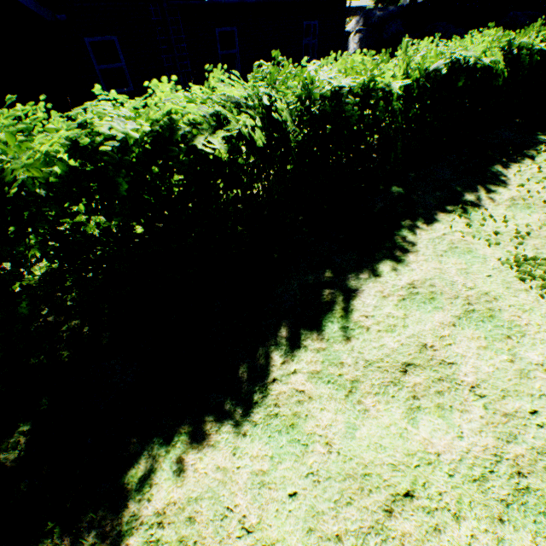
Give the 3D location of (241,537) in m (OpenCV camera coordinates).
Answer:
(-0.27, 2.26, 2.34)

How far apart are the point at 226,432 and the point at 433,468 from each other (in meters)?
2.09

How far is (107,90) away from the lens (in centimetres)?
1008

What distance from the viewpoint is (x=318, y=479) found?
8.66ft

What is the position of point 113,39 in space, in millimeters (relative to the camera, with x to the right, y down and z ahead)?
(-5523, -8099, 9477)

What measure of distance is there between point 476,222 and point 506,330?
8.70ft

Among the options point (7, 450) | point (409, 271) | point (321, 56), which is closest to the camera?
point (7, 450)

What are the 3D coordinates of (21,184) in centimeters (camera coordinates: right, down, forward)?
(-234, -82, 254)

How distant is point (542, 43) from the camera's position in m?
8.73

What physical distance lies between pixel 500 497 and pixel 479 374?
44.9 inches

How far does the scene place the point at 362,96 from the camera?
4.57m

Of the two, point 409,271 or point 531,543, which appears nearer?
point 531,543

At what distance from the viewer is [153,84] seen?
12.5ft

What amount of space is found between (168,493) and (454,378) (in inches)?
128

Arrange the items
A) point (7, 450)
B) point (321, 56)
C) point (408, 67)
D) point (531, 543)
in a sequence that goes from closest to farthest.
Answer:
point (531, 543) < point (7, 450) < point (408, 67) < point (321, 56)

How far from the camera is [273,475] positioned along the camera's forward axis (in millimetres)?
2645

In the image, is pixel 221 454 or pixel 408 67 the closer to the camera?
pixel 221 454

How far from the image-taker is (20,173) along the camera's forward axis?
7.69 ft

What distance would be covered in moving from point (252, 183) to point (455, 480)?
422cm

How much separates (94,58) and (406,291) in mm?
12360

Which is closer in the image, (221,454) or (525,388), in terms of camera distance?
(221,454)

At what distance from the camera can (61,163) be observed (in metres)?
2.52

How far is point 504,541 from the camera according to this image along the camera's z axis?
227 cm
